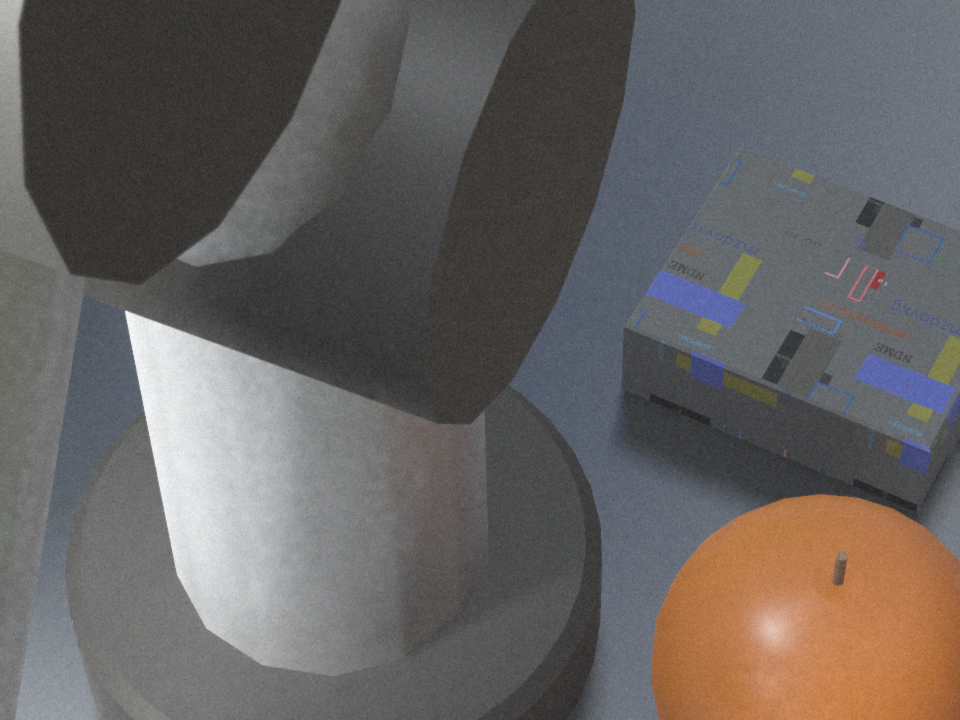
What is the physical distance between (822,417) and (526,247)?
0.182 m

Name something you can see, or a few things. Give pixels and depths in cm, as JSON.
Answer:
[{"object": "box", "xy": [809, 328], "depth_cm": 69.2}]

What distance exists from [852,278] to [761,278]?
2.4cm

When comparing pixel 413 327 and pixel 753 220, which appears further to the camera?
pixel 753 220

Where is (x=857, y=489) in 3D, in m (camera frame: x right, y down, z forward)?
(0.097, 0.033, 0.696)

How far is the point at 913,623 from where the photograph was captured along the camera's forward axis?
1.933 ft

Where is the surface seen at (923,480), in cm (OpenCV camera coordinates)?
(11.2, 3.0, 67.9)

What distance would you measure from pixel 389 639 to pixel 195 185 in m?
0.275

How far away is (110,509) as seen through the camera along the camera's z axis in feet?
2.145

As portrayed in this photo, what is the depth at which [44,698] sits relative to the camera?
26.08 inches

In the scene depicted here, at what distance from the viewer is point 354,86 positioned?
44.7 cm

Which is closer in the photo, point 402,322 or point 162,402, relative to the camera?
point 402,322

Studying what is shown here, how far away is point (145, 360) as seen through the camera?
1.846ft

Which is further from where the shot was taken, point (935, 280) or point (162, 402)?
point (935, 280)

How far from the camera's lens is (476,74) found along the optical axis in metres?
0.466

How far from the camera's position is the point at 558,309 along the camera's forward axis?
0.734m

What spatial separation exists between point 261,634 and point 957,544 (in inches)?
7.31

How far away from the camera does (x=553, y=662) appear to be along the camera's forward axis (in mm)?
628
